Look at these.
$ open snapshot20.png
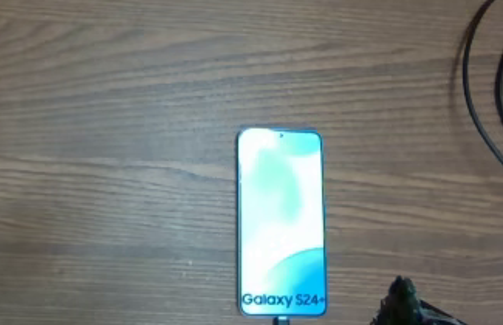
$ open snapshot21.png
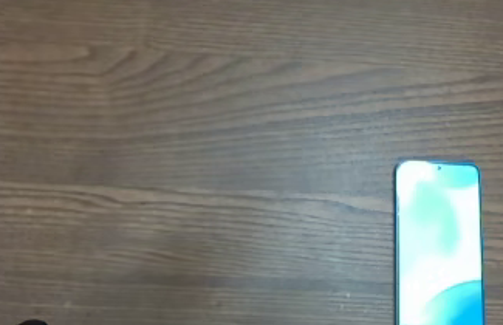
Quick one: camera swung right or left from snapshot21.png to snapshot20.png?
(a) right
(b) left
a
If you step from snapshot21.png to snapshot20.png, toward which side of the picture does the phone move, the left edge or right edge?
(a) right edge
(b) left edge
b
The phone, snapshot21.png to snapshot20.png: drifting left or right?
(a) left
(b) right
a
